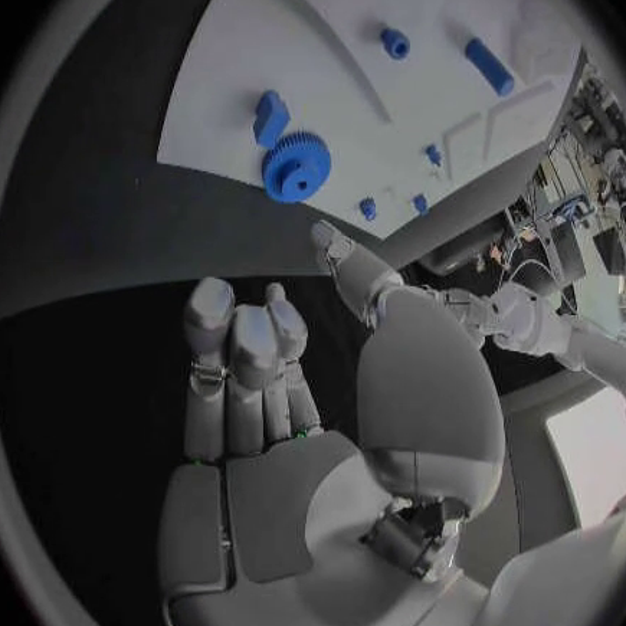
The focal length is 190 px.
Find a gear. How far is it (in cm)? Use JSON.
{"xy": [297, 167], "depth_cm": 12.9}
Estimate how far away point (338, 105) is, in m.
0.108
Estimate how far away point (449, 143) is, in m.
0.155
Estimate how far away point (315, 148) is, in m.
0.126
